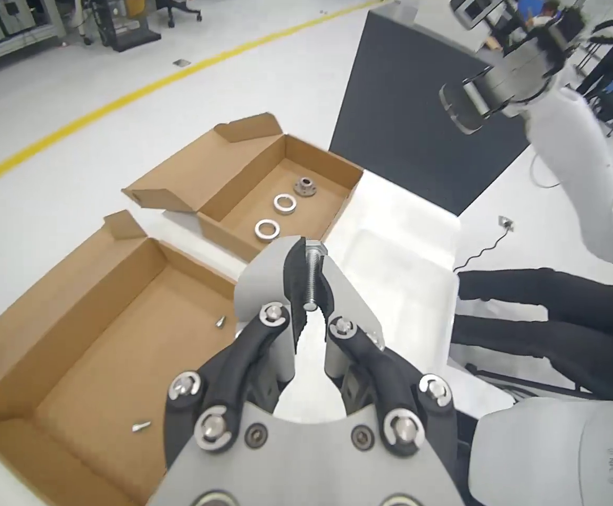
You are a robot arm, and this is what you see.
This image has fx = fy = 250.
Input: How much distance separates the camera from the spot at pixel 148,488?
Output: The depth is 0.285m.
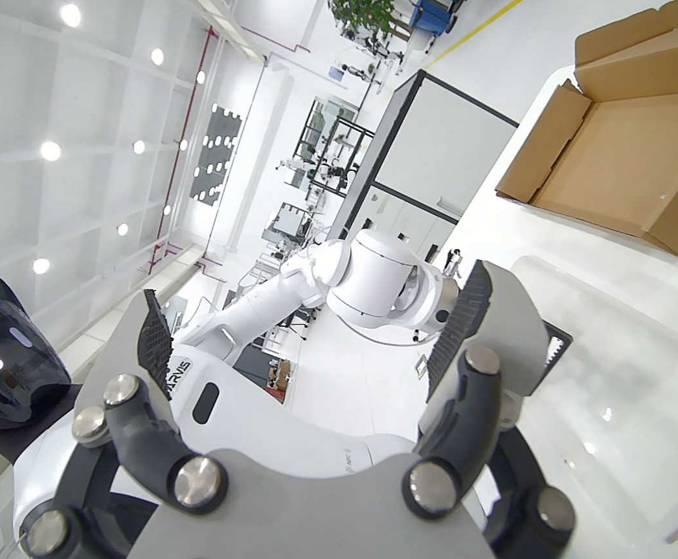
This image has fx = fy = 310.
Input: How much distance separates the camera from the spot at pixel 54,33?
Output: The depth is 2.494m.
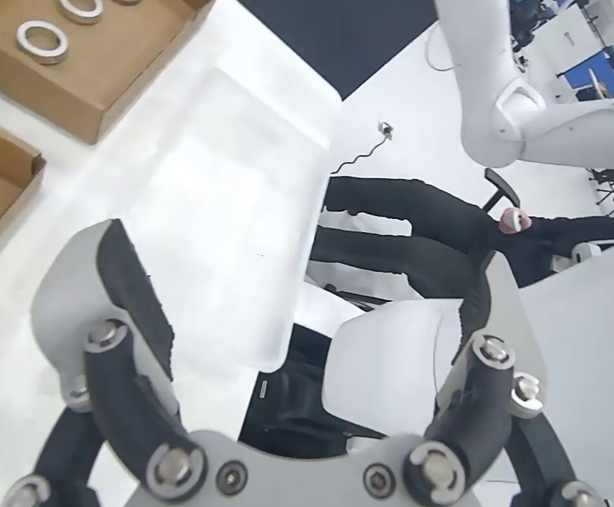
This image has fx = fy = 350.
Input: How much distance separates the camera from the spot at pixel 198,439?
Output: The depth is 0.064m.
